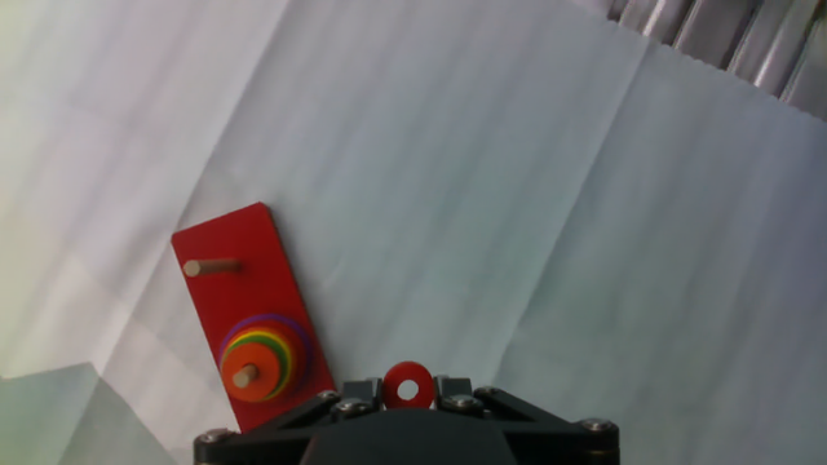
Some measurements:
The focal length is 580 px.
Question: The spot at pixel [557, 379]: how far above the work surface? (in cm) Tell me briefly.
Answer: It's 0.0 centimetres up.

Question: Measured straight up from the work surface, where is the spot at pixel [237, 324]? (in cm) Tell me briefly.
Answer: It's 1.7 centimetres up.

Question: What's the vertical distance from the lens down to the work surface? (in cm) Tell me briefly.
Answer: It's 36.3 centimetres up.

